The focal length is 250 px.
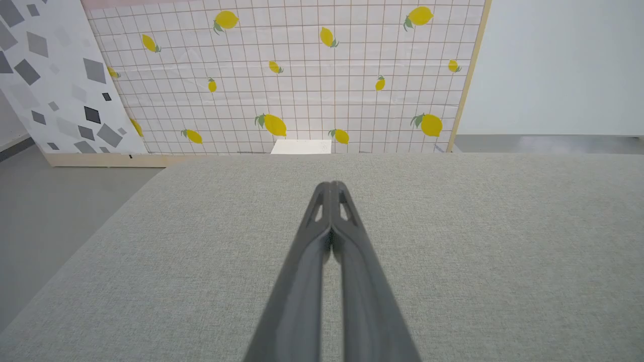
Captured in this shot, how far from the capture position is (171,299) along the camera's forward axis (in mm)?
229

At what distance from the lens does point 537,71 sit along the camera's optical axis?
3.139 feet

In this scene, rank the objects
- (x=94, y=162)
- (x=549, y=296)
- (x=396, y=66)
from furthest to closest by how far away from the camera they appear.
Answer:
(x=94, y=162), (x=396, y=66), (x=549, y=296)

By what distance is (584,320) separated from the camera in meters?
0.19

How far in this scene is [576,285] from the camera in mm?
216

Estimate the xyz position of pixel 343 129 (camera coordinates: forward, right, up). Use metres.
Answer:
(0.947, 0.089, 0.162)

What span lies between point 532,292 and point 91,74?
1.31 m

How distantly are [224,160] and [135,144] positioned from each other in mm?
853

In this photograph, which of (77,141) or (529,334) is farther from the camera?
(77,141)

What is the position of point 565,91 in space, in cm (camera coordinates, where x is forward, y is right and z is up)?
(98.8, 104.4, 34.1)

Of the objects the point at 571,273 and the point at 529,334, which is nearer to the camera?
the point at 529,334

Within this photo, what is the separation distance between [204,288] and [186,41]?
847 mm

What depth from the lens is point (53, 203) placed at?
3.124ft

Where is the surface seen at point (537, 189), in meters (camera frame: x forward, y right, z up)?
(0.335, 0.307, -0.026)

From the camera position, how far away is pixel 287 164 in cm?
43.0

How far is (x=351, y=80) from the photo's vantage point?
0.84m

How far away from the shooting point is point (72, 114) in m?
0.97

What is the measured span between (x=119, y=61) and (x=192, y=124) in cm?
31.3

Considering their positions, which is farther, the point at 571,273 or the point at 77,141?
the point at 77,141

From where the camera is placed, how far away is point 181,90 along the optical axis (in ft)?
2.93

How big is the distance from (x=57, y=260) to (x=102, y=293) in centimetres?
80.5

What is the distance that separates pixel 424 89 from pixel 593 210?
2.116 ft

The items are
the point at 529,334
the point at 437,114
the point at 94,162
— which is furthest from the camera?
the point at 94,162
